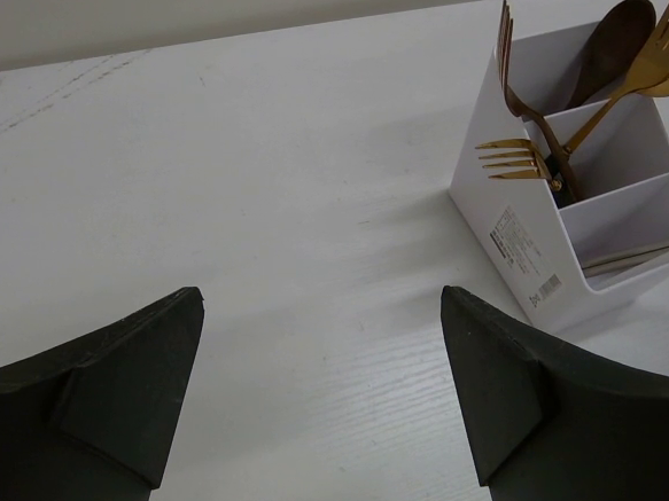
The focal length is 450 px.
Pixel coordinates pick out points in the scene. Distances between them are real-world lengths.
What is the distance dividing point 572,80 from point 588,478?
310 millimetres

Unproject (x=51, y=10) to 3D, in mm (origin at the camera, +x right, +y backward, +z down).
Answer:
(-268, -419, -227)

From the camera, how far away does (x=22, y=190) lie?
0.37 metres

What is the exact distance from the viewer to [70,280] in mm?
328

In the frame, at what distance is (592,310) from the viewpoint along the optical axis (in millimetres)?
290

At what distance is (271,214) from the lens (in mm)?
362

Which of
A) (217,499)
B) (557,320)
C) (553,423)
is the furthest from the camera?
(557,320)

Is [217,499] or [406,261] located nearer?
[217,499]

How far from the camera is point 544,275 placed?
284 millimetres

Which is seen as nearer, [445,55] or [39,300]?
[39,300]

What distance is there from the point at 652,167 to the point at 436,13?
324 millimetres

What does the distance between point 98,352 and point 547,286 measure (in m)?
0.27

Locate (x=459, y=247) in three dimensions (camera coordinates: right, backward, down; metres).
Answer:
(0.098, -0.350, -0.003)

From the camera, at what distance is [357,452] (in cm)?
27.3

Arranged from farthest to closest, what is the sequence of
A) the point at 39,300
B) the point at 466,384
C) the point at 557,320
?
1. the point at 39,300
2. the point at 557,320
3. the point at 466,384

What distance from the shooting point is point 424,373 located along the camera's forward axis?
0.979 feet

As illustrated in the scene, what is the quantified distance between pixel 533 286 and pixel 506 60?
148mm

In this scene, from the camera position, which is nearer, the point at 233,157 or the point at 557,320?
the point at 557,320

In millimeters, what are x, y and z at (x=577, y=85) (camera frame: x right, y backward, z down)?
(167, -303, -113)

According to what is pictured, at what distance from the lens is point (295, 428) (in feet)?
0.92

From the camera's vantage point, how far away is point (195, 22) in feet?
1.55

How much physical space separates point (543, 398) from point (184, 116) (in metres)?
0.41

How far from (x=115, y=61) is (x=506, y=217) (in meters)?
0.41
